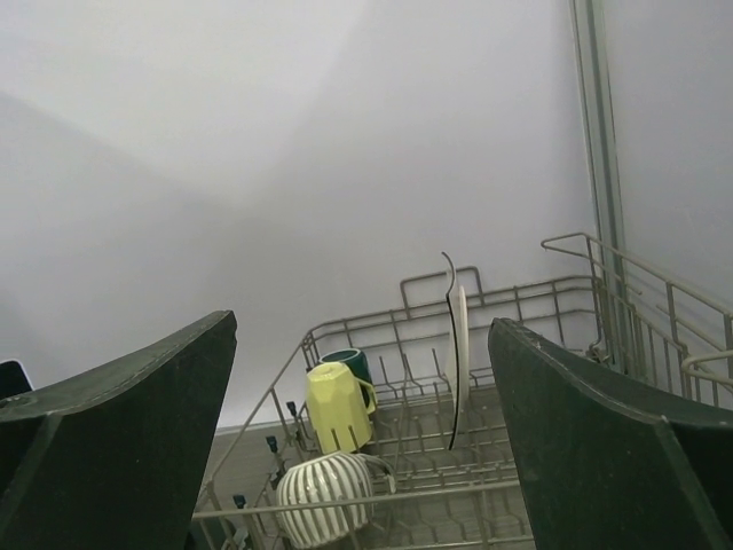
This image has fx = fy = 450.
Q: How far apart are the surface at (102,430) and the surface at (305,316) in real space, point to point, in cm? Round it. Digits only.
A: 73
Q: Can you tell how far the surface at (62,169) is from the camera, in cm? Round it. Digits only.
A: 76
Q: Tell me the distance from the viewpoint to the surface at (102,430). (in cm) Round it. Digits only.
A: 8
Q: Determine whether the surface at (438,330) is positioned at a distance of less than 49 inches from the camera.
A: yes
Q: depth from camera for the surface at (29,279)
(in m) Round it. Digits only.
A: 0.83
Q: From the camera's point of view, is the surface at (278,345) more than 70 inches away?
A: no
